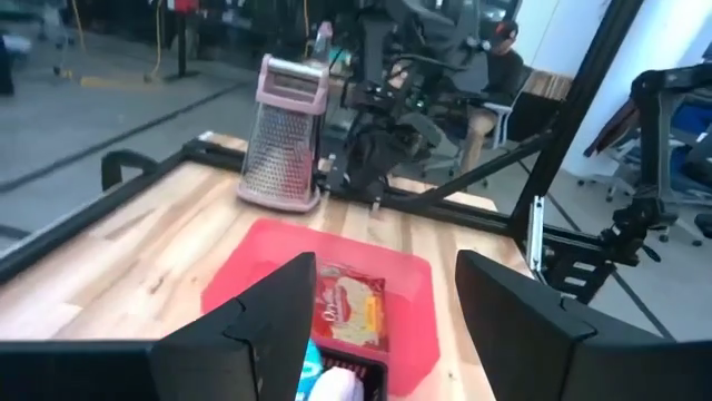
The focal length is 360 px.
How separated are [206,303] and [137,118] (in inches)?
141.81

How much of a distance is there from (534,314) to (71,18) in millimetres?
6674

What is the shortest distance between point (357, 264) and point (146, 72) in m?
5.15

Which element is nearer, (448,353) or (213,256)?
(448,353)

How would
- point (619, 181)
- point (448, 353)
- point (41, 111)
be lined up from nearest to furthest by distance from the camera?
point (448, 353) → point (41, 111) → point (619, 181)

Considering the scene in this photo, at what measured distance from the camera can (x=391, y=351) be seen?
439 millimetres

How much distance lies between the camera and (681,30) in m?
3.71

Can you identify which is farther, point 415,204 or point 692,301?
point 692,301

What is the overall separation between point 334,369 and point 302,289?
27.4 cm

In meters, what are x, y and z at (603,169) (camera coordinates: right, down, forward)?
(3.018, -0.425, 4.399)

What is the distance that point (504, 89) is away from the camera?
10.292 ft

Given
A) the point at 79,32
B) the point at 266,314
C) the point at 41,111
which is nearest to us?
the point at 266,314

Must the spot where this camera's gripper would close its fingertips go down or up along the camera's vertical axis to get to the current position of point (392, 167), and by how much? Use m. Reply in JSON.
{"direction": "up", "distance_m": 0.072}

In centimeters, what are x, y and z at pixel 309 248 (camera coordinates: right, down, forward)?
(-7.6, 6.9, 56.5)

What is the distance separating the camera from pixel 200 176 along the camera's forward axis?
731mm

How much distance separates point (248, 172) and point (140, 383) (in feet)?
2.19

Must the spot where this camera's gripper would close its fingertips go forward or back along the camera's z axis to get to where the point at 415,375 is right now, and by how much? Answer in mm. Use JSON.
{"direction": "forward", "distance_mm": 283}

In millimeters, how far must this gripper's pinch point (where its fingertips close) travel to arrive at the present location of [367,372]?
295

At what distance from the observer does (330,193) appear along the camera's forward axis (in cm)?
77.4

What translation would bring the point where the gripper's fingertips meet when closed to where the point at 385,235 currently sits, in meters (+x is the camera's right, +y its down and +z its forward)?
(0.041, 0.040, 0.578)

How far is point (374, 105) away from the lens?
0.49m

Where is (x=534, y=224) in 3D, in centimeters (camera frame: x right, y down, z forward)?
(35.7, 4.1, 72.9)

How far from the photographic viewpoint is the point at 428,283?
0.48 meters

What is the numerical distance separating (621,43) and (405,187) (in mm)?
497

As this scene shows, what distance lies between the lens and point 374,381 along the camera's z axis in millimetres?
355

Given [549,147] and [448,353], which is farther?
[549,147]

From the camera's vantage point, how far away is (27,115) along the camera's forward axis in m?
2.89
